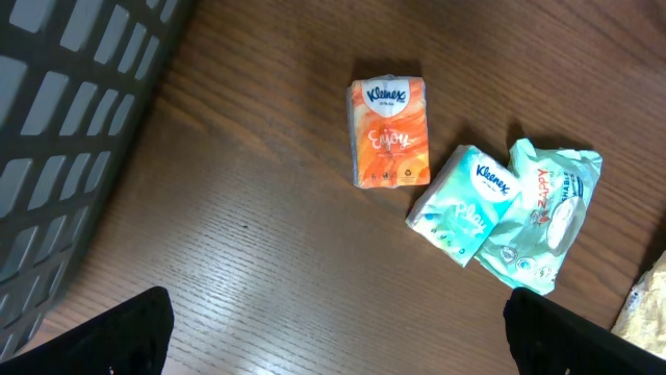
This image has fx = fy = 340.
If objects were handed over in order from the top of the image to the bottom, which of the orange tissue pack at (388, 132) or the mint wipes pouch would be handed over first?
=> the orange tissue pack
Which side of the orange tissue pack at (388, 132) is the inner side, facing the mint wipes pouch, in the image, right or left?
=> right
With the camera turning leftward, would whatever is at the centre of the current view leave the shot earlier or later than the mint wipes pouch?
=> later
